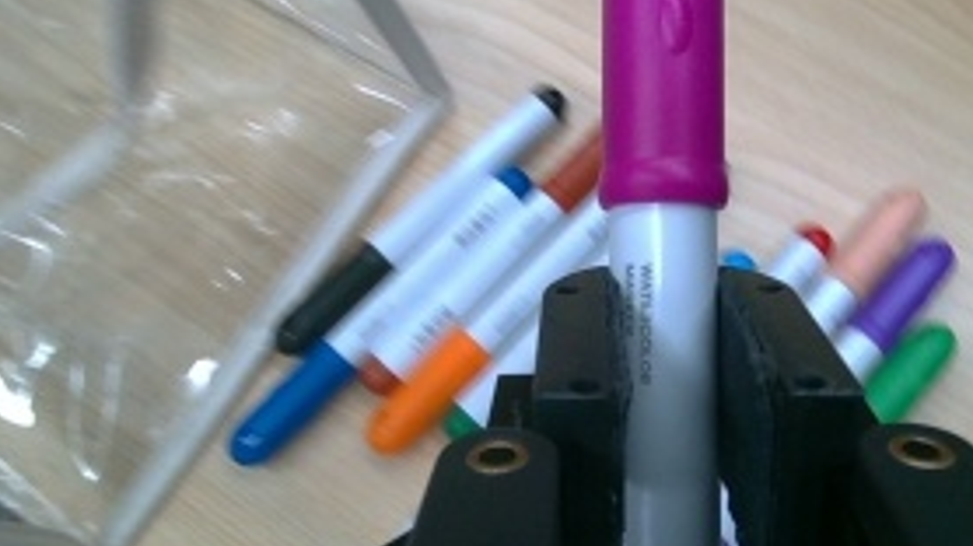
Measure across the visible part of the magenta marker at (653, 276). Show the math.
Real span ≈ 1.4 cm
Edges: (617, 276), (715, 276)
Span in pixels = 715 - 617 = 98 px
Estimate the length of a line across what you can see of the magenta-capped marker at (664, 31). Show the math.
Real span ≈ 1.7 cm
Edges: (607, 31), (722, 31)
Span in pixels = 722 - 607 = 115 px
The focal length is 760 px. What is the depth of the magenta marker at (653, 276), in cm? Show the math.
Depth = focal length * real span / span in pixels = 760 * 1.4 / 98 = 10.9 cm
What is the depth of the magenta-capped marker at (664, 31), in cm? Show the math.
Depth = focal length * real span / span in pixels = 760 * 1.7 / 115 = 11.2 cm
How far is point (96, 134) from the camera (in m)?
0.296
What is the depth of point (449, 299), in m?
0.259
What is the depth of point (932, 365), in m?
0.253
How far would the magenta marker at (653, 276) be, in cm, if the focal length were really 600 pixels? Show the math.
Depth = focal length * real span / span in pixels = 600 * 1.4 / 98 = 8.6 cm
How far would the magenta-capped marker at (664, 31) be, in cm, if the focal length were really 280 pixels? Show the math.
Depth = focal length * real span / span in pixels = 280 * 1.7 / 115 = 4.1 cm
